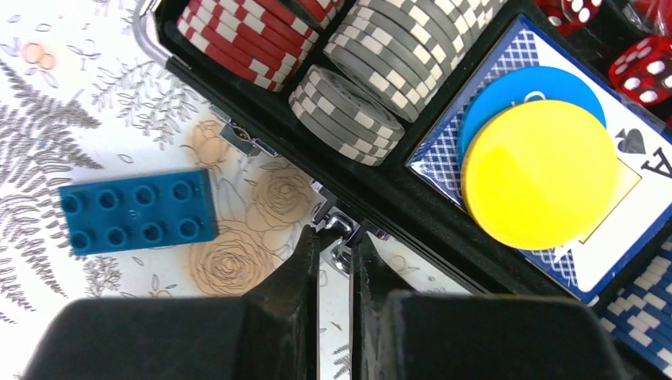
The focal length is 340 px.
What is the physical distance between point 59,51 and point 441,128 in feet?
0.536

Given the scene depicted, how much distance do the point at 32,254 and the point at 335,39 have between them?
174mm

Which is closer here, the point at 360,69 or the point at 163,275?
the point at 360,69

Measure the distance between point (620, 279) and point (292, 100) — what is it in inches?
5.37

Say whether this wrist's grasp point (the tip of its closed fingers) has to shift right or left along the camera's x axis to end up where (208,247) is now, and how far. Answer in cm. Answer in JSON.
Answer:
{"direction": "left", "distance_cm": 6.0}

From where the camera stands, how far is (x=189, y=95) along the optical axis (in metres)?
0.149

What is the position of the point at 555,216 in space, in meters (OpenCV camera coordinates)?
(0.073, 0.008, 0.115)

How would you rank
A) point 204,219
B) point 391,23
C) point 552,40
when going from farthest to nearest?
point 204,219, point 552,40, point 391,23

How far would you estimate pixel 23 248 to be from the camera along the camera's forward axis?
0.528ft

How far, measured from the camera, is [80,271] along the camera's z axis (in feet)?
0.534

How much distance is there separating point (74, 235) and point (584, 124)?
7.96 inches

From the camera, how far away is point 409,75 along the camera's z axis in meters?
0.097

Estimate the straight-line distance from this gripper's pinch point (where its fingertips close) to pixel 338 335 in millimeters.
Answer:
54

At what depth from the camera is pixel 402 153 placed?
122mm

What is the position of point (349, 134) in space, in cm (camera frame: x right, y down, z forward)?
(0.3, -1.8, 10.2)

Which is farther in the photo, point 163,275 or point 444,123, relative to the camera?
point 163,275

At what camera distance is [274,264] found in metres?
0.161

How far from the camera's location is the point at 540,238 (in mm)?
116

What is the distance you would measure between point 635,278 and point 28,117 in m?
0.259

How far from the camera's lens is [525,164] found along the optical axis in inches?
4.47

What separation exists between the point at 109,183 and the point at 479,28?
0.155 m

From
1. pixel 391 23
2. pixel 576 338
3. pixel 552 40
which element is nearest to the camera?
pixel 576 338

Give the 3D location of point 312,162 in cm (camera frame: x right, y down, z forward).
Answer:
(-0.9, -1.0, 11.5)

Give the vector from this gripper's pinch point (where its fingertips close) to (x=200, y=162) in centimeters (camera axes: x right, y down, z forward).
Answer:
(-6.2, -3.2, 0.5)

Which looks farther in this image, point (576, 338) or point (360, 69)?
point (360, 69)

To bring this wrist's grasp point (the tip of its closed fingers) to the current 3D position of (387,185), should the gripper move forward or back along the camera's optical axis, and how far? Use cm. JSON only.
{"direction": "back", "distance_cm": 2.6}

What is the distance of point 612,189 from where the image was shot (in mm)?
114
